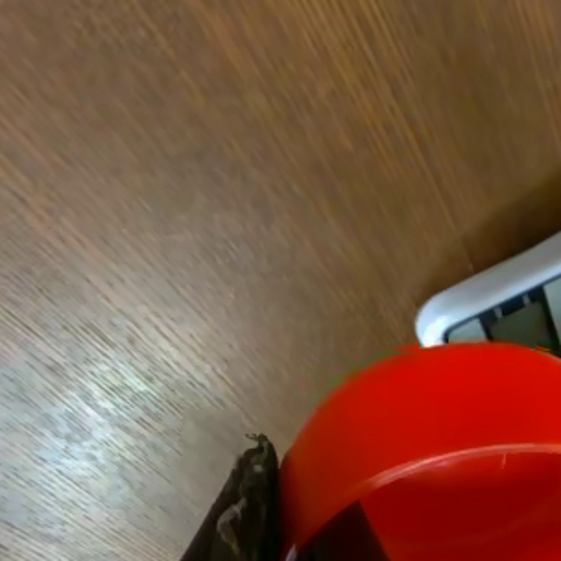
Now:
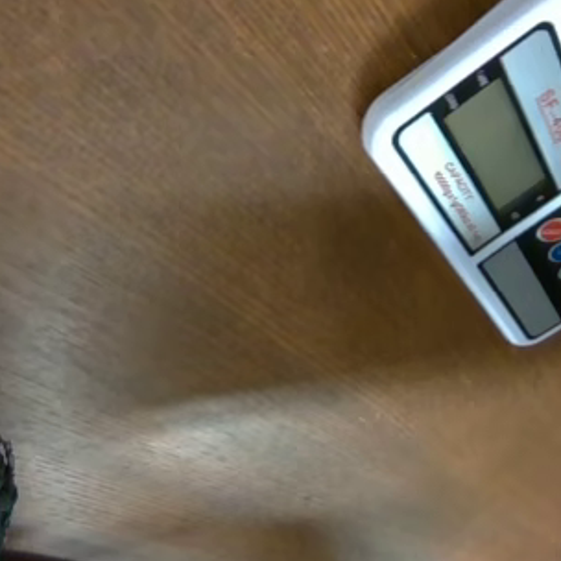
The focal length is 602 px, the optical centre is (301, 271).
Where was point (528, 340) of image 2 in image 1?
hidden
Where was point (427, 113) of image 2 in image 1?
[476, 319]
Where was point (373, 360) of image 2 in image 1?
hidden
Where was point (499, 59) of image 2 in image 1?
[542, 287]
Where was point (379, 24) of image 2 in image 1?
[447, 239]
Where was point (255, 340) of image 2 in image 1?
hidden
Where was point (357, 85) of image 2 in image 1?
[419, 283]
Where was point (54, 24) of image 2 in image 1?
[195, 208]
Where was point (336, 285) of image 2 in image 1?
hidden
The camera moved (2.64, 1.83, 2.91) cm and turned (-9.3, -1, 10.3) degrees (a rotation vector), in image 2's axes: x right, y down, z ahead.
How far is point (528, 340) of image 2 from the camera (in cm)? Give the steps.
Match in image 1: hidden, so can't triangulate
Depth by eye ≈ 27.2 cm
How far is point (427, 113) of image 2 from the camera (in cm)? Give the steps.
Match in image 1: (476, 319)
Lens distortion: small
Corrected for the turn = (476, 319) rotated by (9.3, 1, -10.3) degrees = (485, 188)
Shift in y = 188 - 113 = 75 px
Pixels from centre = 188 - 271 = -83 px
Depth = (focal length * move down - pixels from centre * move ahead) / shift = (602 * 1.83 - (-83) * 2.91) / 75 = (1101.66 - (-241.53)) / 75 = 1343.19 / 75 = 17.9 cm
